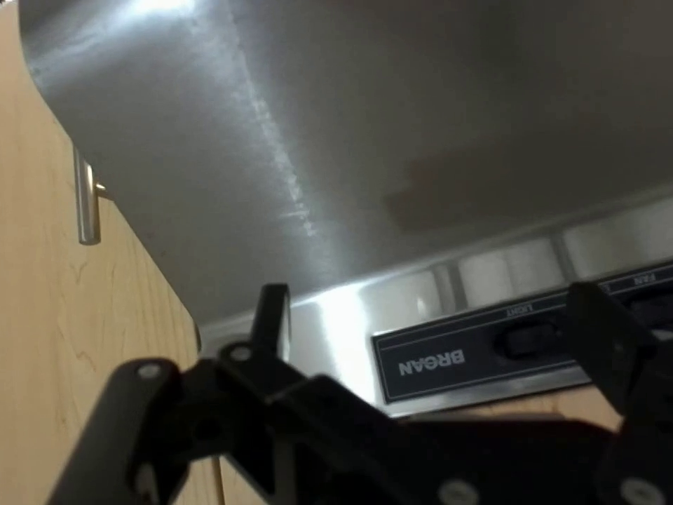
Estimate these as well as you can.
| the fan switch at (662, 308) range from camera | 0.190 m |
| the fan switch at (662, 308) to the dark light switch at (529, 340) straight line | 0.048 m |
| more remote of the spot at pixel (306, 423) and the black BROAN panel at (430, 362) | The black BROAN panel at (430, 362) |
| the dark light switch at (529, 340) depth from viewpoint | 0.211 m |
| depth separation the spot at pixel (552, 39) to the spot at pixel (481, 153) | 0.034 m |
